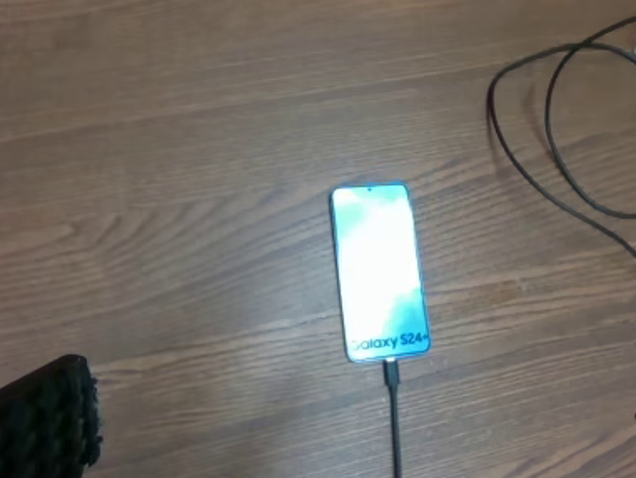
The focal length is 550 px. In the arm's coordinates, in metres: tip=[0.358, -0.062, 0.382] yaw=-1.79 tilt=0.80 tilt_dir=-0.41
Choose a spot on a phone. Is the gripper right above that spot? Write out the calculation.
Phone: at (376, 248)
Spot straight below the gripper: (268, 375)
Offset right in the picture ~ 0.091 m
Offset up in the picture ~ 0.112 m
Picture right, in the arm's axes = (cos(yaw), sin(yaw)) = (cos(-1.79), sin(-1.79)) = (-0.217, -0.976)
Picture up, in the arm's axes = (-sin(yaw), cos(yaw)) = (0.976, -0.217)
Move = offset right * picture right + offset up * picture up = 0.091 * (-0.217, -0.976) + 0.112 * (0.976, -0.217) = (0.090, -0.113) m
New position = tip + move = (0.358, -0.062) + (0.090, -0.113) = (0.448, -0.175) m
Distance to move = sqrt(0.090**2 + (-0.113)**2) = 0.144 m
Lined up (within 0.02 m)? 0.144 >= 0.02, so no
